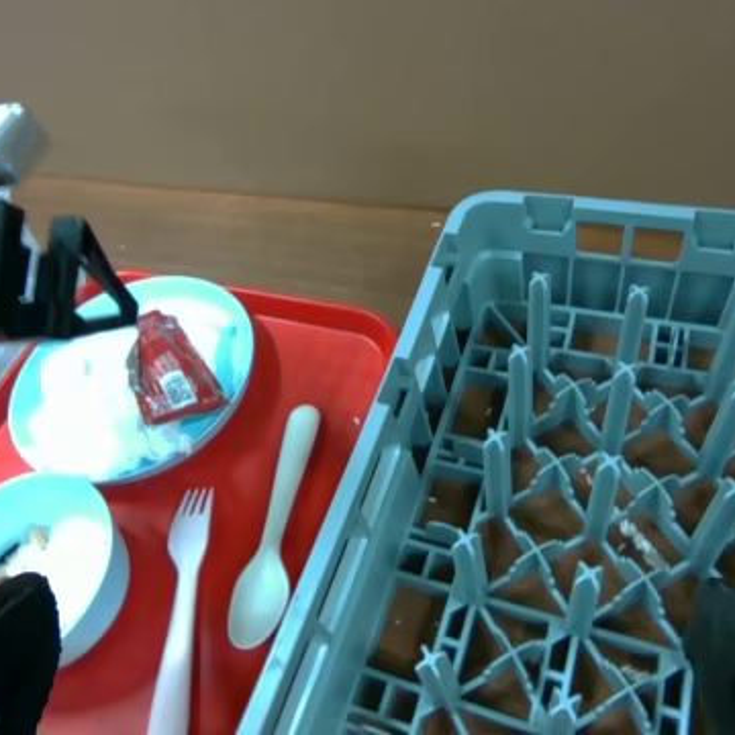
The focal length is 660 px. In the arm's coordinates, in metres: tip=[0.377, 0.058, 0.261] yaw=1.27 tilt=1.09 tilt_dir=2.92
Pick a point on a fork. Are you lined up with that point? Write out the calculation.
Fork: at (186, 542)
Where the gripper would land, going straight down: below the picture
Gap right in the picture ≈ -0.156 m
Gap up in the picture ≈ 0.129 m
Picture right, in the arm's axes = (cos(yaw), sin(yaw)) = (cos(1.27), sin(1.27)) = (0.296, 0.955)
Picture up, in the arm's axes = (-sin(yaw), cos(yaw)) = (-0.955, 0.296)
Move = gap right × picture right + gap up × picture up = -0.156 × (0.296, 0.955) + 0.129 × (-0.955, 0.296) = (-0.169, -0.111) m
New position = tip + move = (0.377, 0.058) + (-0.169, -0.111) = (0.208, -0.053) m
Length of the move = √((-0.169)² + (-0.111)²) = 0.202 m
Lined up (within 0.02 m)? 0.202 ≥ 0.02, so no
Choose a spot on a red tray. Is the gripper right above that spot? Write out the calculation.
Red tray: at (323, 339)
Where the gripper would land, going straight down: below the picture
Gap right in the picture ≈ -0.081 m
Gap up in the picture ≈ 0.281 m
Picture right, in the arm's axes = (cos(yaw), sin(yaw)) = (cos(1.27), sin(1.27)) = (0.296, 0.955)
Picture up, in the arm's axes = (-sin(yaw), cos(yaw)) = (-0.955, 0.296)
Move = gap right × picture right + gap up × picture up = -0.081 × (0.296, 0.955) + 0.281 × (-0.955, 0.296) = (-0.292, 0.006) m
New position = tip + move = (0.377, 0.058) + (-0.292, 0.006) = (0.085, 0.064) m
Length of the move = √((-0.292)² + 0.006²) = 0.292 m
Lined up (within 0.02 m)? 0.292 ≥ 0.02, so no
